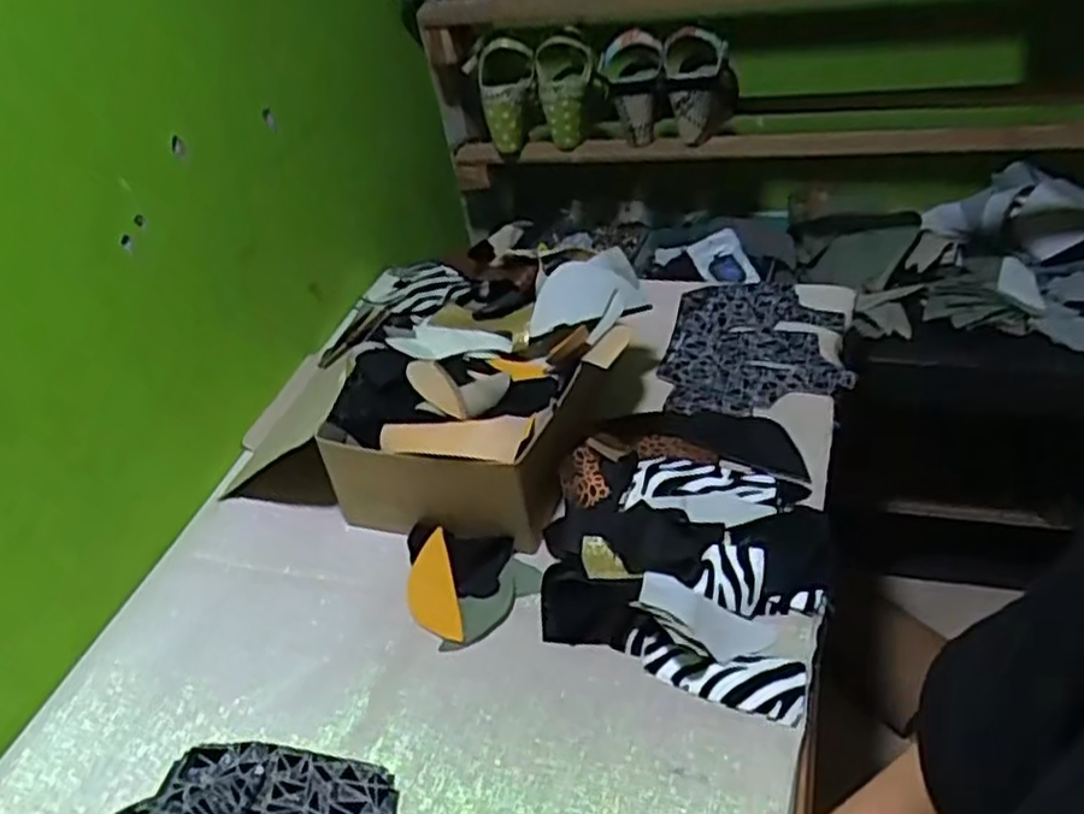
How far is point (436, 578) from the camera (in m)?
0.73
